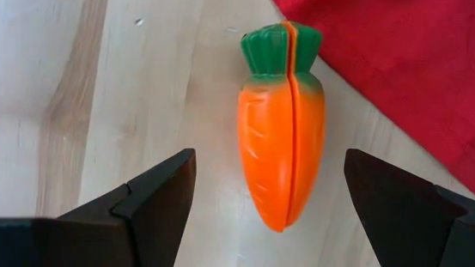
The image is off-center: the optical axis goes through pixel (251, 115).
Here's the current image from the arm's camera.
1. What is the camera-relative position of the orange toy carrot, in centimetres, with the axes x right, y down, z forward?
[1.2, -0.6, 10.8]
